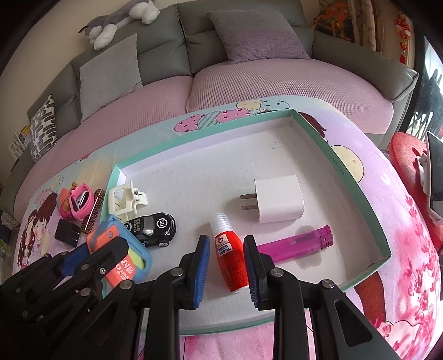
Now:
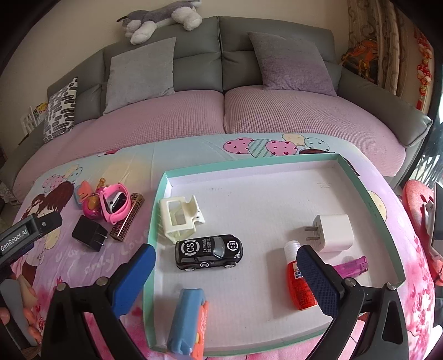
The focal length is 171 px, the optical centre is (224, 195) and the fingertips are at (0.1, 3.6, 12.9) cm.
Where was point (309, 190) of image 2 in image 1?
[256, 154]
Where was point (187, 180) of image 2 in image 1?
[137, 168]
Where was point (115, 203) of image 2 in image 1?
[81, 201]
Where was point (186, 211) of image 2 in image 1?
[127, 196]
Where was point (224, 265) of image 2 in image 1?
[158, 243]
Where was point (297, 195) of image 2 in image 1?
[241, 161]
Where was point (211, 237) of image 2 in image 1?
[141, 217]
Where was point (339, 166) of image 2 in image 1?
[295, 122]
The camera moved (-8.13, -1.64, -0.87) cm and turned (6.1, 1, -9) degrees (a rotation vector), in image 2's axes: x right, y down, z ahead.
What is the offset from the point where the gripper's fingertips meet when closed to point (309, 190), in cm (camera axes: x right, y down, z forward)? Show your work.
Same point in image 1: (256, 154)
Lens distortion: too large to triangulate
Depth: about 23.0 cm
Right of the camera: about 12.5 cm
Down from the camera: about -0.7 cm
Offset = (right, down, depth) - fingertips = (12.5, -0.7, 23.0) - (0.1, 3.6, 12.9) = (12.4, -4.3, 10.1) cm
Would the fingertips close on that exact spot? no
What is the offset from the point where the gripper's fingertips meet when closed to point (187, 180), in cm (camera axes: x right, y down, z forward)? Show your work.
Same point in image 1: (137, 168)
Lens distortion: too large to triangulate
Depth: about 25.4 cm
Right of the camera = (x - centre x) * depth / focal length = (187 - 224) * 25.4 / 171 = -5.5 cm
Down from the camera = (y - centre y) * depth / focal length = (180 - 195) * 25.4 / 171 = -2.2 cm
Offset = (right, down, depth) - fingertips = (-5.5, -2.2, 25.4) - (0.1, 3.6, 12.9) = (-5.6, -5.8, 12.5) cm
Would the fingertips close on that exact spot? no
